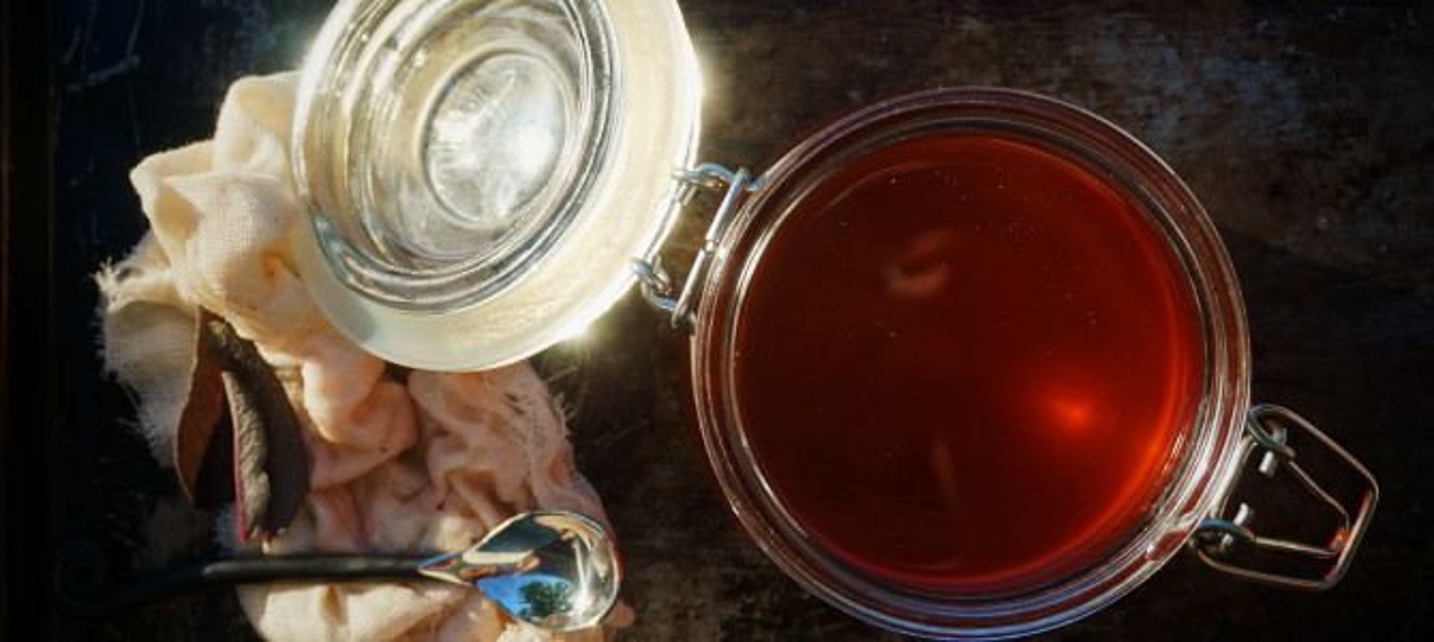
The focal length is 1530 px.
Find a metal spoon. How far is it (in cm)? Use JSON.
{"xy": [501, 568], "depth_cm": 33.8}
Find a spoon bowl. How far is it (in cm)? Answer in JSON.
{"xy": [540, 570], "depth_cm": 33.8}
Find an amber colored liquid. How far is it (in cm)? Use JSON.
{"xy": [966, 367], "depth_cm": 30.5}
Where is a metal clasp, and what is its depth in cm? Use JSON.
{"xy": [1272, 461], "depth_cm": 29.5}
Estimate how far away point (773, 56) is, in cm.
35.5
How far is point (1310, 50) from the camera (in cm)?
34.5
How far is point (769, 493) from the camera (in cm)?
30.4
